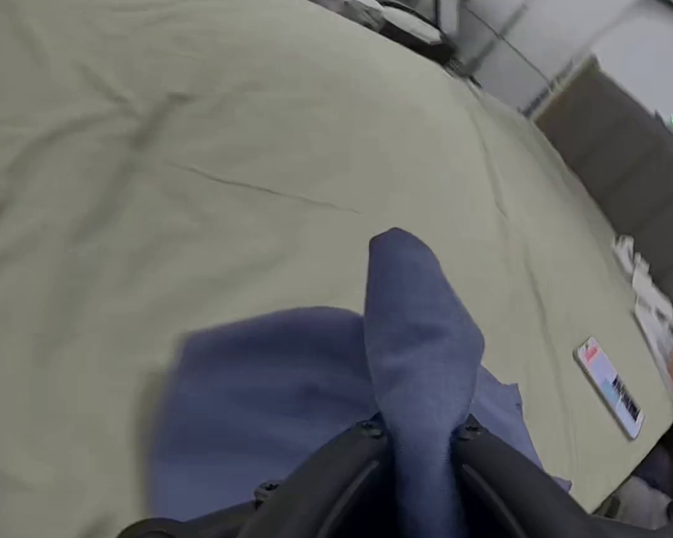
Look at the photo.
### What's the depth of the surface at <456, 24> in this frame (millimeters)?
about 2174 millimeters

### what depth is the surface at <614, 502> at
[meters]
about 0.264 meters

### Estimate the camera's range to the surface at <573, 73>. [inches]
about 39.0 inches

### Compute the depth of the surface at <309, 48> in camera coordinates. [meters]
about 0.573 meters

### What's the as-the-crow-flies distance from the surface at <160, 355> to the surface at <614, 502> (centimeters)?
about 46.8 centimeters

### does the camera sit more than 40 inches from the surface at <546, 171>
no

